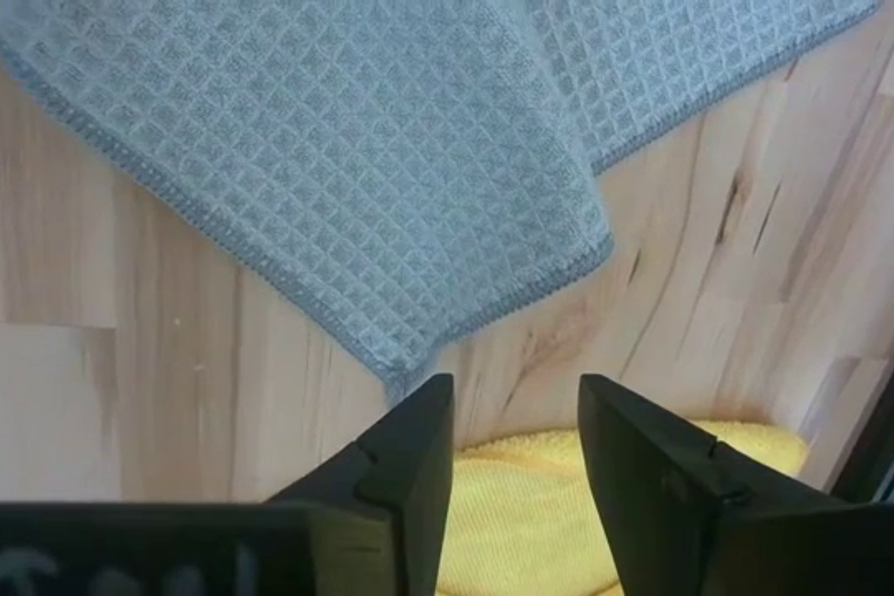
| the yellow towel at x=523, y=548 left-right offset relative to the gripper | 15 millimetres to the right. |
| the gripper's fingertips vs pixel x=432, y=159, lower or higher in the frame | Lower. |
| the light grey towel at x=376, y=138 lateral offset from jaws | 37 millimetres to the left. |
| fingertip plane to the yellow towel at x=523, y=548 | 94 millimetres. |
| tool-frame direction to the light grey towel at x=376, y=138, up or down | Up. |
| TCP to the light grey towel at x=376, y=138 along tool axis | 69 millimetres. |
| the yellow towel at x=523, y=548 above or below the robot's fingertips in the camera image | Below. |
